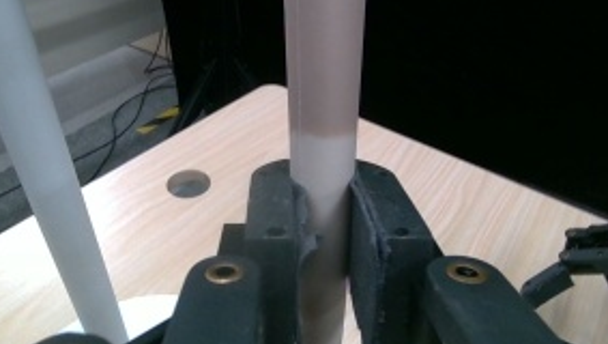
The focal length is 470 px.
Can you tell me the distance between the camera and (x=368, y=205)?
8.9 cm

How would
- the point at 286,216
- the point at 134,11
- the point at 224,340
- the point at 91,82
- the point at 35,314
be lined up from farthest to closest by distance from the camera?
the point at 91,82 > the point at 134,11 > the point at 35,314 > the point at 286,216 > the point at 224,340

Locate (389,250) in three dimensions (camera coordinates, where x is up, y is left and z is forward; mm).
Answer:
(-13, -14, 77)

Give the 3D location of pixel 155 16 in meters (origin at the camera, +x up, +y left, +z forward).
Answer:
(0.616, 0.588, 1.803)

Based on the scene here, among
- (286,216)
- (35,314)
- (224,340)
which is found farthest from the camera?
(35,314)

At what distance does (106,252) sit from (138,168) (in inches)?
5.00

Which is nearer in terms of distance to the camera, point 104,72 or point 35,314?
point 35,314

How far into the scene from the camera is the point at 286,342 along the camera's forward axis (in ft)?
0.258

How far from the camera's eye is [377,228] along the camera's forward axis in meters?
0.081

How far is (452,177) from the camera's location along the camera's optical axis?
0.566 metres

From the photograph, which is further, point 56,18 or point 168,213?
point 56,18

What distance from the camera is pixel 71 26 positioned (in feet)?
4.918

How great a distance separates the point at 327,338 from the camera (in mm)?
103

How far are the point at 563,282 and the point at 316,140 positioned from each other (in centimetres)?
35.1

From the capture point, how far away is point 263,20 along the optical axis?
1.397 metres

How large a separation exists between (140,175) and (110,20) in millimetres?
1332

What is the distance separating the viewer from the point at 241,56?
149.7 cm

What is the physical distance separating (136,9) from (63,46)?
12.99 inches

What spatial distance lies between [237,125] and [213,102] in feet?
3.448

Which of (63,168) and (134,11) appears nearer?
(63,168)

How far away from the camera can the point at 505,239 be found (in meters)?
0.493

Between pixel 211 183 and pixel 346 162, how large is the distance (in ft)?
1.454

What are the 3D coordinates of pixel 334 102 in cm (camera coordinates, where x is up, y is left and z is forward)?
(1.3, -0.5, 8.6)
